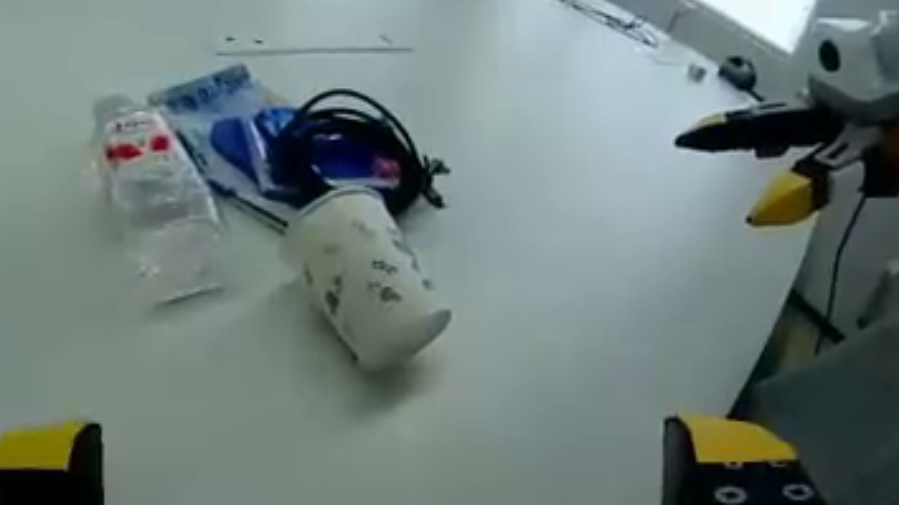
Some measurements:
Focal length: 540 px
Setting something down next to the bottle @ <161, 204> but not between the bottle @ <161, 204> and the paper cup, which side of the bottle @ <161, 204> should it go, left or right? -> Left.
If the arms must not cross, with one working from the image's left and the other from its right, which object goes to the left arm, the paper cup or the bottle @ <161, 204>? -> The bottle.
